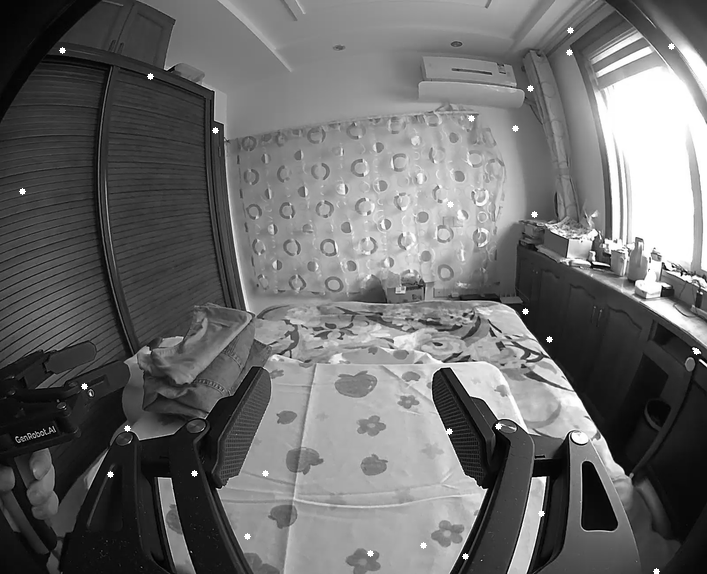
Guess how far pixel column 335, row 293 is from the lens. 2.26 m
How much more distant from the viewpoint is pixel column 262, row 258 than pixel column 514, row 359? 1.40 m
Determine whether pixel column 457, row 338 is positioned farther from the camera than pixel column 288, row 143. No
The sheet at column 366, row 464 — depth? 0.32 m
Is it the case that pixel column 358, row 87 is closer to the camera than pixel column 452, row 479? No
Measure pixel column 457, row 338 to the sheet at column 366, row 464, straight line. 0.93 m
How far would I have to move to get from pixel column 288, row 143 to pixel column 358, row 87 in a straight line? 0.74 m
